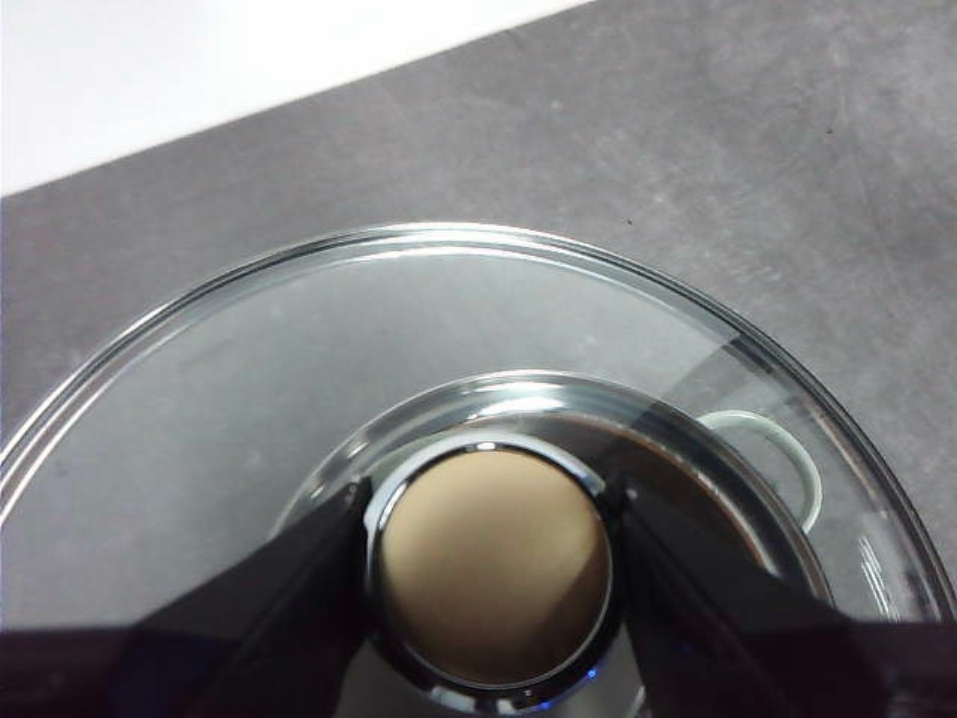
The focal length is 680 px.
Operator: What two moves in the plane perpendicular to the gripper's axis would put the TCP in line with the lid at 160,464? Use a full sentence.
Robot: The in-plane displacement from the gripper axis to the lid at 160,464 amounts to 0.221 m to the left and 0.154 m down.
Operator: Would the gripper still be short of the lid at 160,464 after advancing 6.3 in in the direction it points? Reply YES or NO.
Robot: YES.
